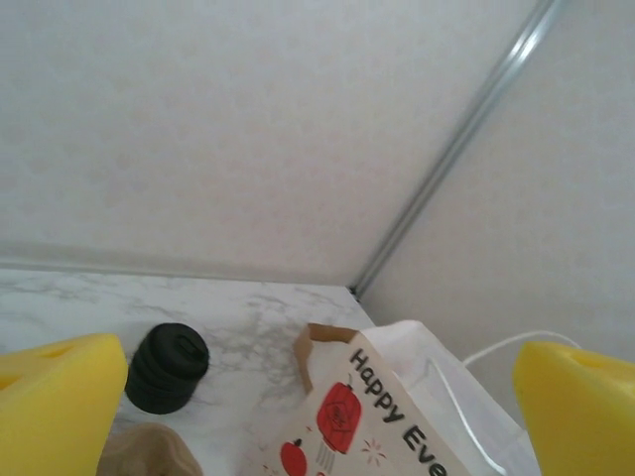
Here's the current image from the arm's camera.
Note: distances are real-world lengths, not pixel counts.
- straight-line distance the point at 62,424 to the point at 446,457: 27.8 cm
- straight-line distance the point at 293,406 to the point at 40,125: 51.2 cm
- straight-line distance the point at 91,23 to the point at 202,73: 13.6 cm
